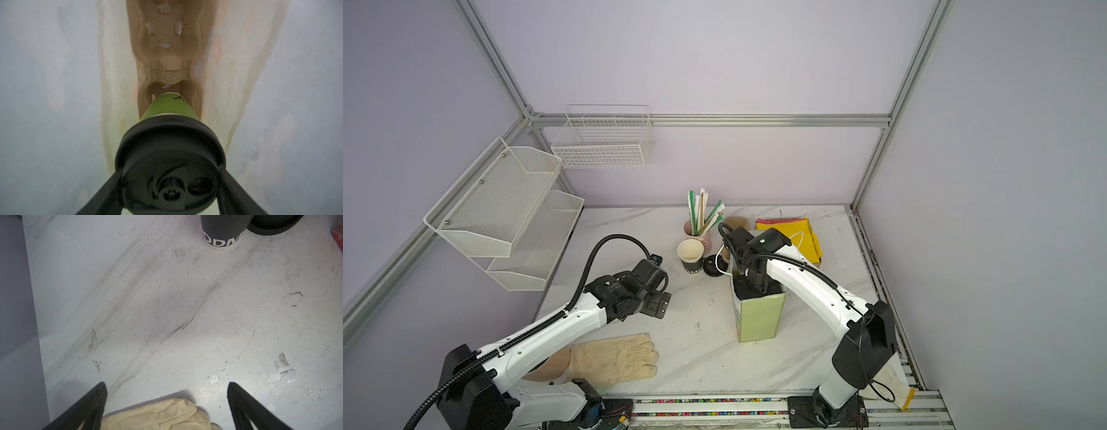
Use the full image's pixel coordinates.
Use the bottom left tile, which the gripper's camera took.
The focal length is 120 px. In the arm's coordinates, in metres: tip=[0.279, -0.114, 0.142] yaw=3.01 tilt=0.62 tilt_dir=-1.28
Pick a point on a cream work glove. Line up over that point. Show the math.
Cream work glove: pixel (157, 412)
Spot straight below the gripper: (187, 358)
Error right in the image ≈ -0.054 m
Error up in the image ≈ -0.092 m
Image right, in the arm's axes = (cos(yaw), sin(yaw)) = (cos(3.01), sin(3.01)) = (-0.991, 0.131)
Image up, in the arm's axes = (-sin(yaw), cos(yaw)) = (-0.131, -0.991)
Move = error right × image right + error up × image up = -0.054 × (-0.991, 0.131) + (-0.092) × (-0.131, -0.991) = (0.066, 0.084) m
Target = tip + move = (0.279, -0.114) + (0.066, 0.084) = (0.345, -0.030) m
Distance to move = √(0.066² + 0.084²) = 0.107 m
Already lined up (within 0.02 m)? 0.107 ≥ 0.02, so no
